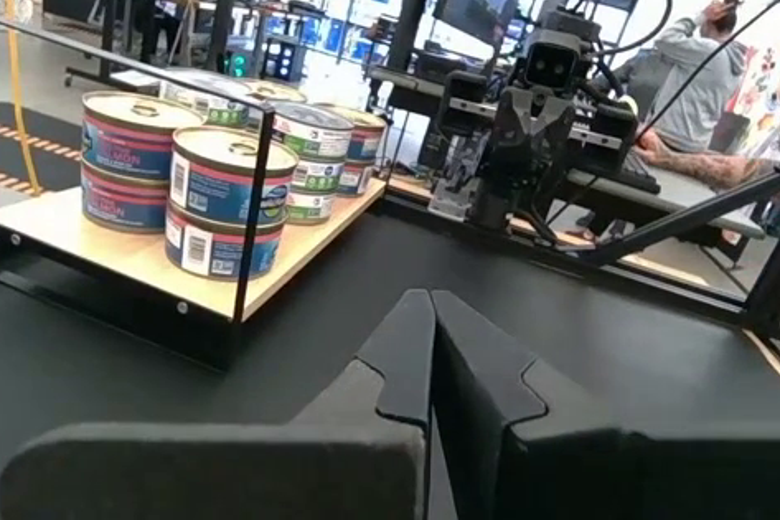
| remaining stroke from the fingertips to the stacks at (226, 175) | 0.237 m. |
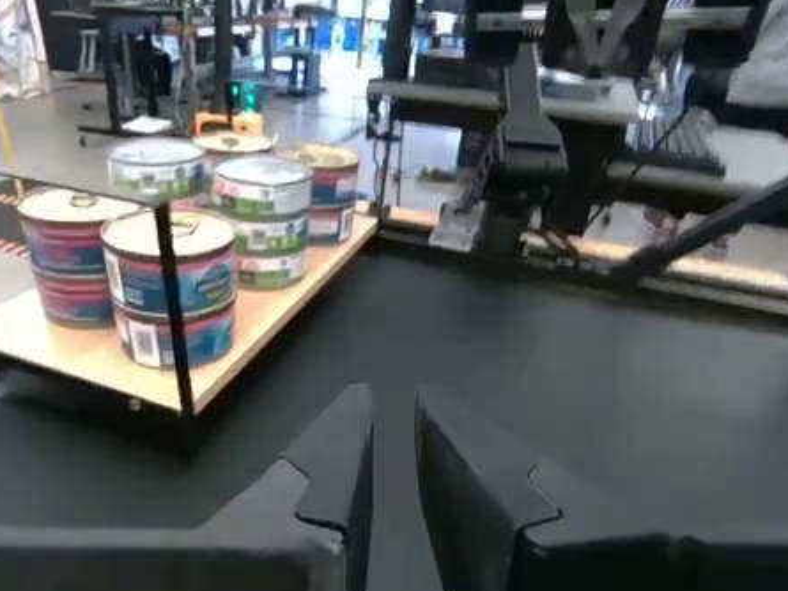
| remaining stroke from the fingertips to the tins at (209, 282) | 0.256 m. |
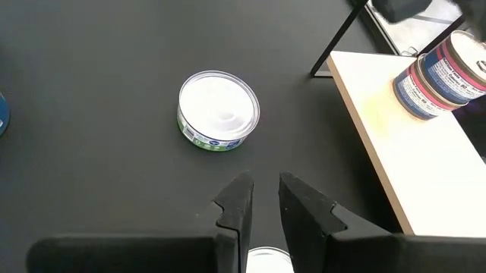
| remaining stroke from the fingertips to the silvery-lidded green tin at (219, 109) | 0.149 m. |
